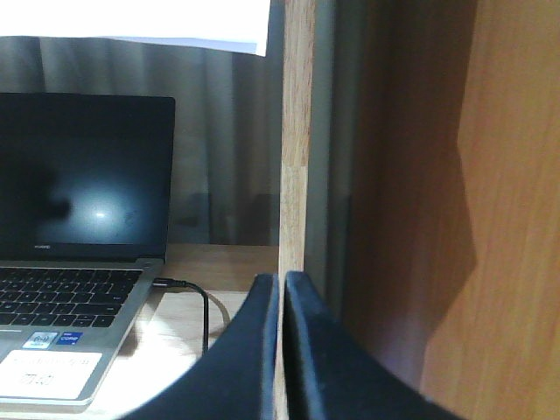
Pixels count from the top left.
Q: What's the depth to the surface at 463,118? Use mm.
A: 326 millimeters
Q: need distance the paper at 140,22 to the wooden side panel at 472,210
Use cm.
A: 25.5 centimeters
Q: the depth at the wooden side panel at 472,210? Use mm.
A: 320 millimeters
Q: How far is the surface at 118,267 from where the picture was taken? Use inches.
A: 20.5 inches
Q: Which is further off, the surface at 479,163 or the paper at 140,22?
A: the surface at 479,163
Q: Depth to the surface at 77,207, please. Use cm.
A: 54.2 centimeters
